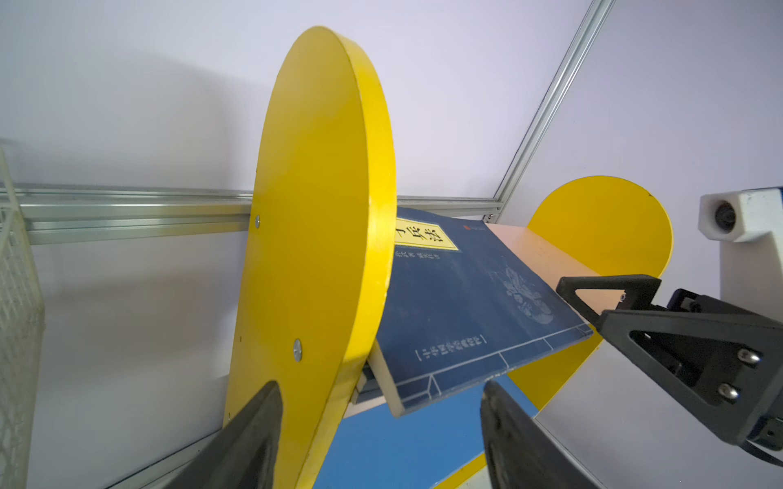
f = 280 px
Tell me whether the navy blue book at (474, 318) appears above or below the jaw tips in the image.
above
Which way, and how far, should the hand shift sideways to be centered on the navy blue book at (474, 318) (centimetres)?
right: 5.2
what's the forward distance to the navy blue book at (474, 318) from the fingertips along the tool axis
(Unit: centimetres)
5.8
